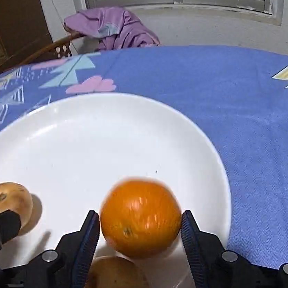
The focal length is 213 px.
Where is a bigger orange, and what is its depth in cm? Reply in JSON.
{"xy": [141, 216], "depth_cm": 10.5}
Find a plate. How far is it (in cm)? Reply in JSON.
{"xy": [77, 147], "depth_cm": 21.6}
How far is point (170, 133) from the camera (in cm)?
19.1
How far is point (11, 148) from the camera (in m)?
0.215
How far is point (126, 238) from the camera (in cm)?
10.6
